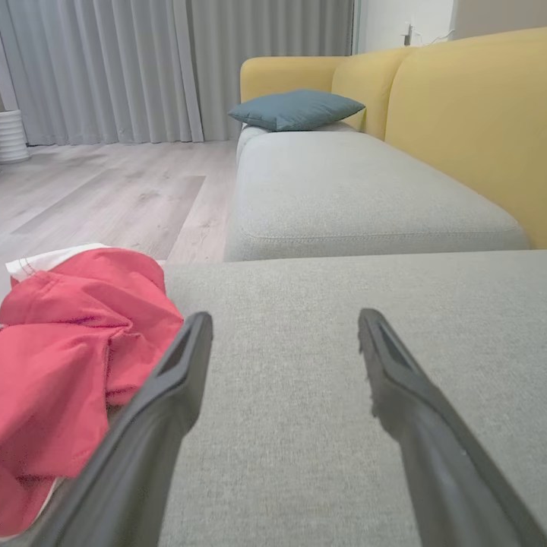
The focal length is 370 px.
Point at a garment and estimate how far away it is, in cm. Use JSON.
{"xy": [7, 415], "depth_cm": 18.7}
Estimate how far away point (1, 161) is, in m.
2.754
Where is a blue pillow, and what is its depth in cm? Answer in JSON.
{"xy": [305, 109], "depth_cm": 162.1}
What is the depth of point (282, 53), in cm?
329.6
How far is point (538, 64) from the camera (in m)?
0.706
